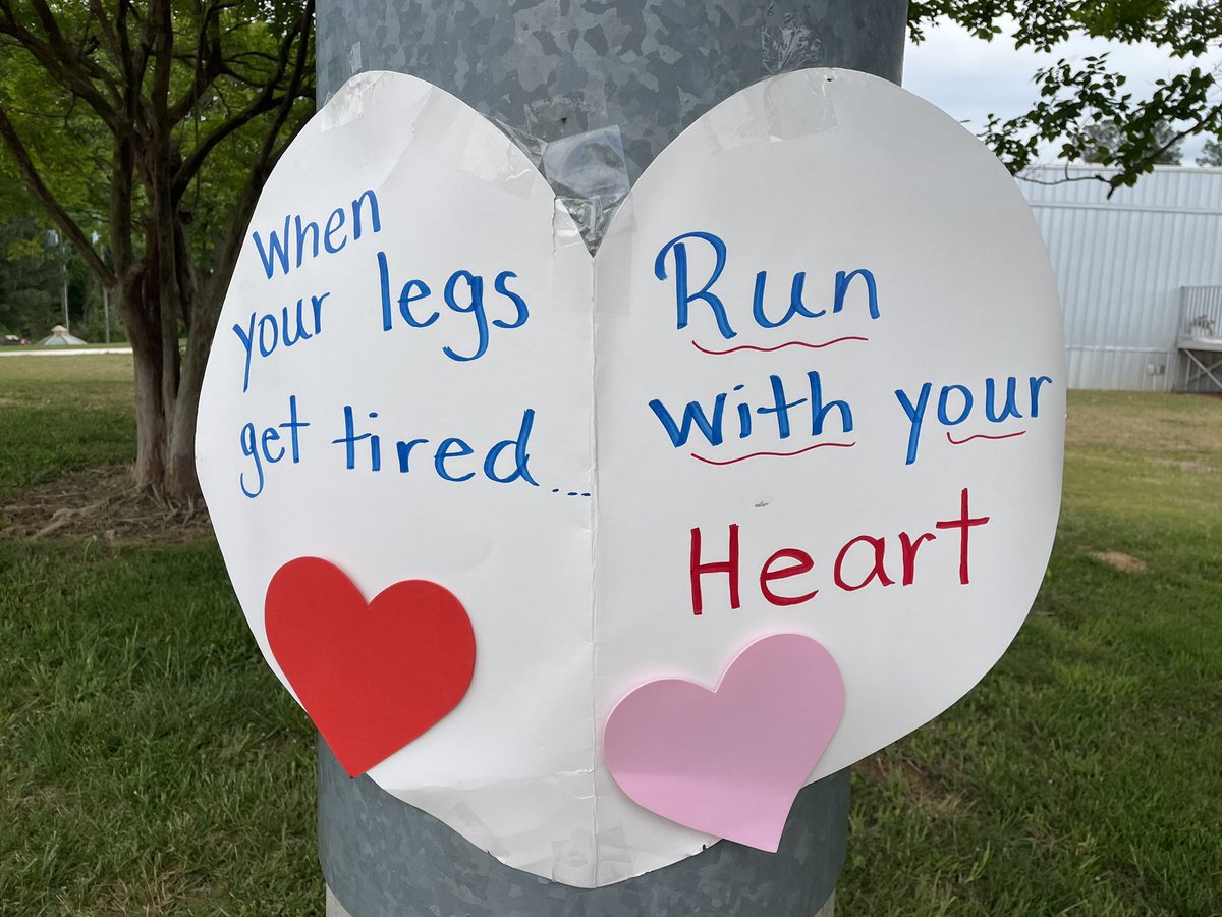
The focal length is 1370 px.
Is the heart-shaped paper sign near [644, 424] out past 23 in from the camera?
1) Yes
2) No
1
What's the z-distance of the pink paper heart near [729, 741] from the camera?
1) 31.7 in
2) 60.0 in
1
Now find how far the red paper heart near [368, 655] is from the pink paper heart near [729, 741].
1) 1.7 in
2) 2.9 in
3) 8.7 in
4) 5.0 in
3
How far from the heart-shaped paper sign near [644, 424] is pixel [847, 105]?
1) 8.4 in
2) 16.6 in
1
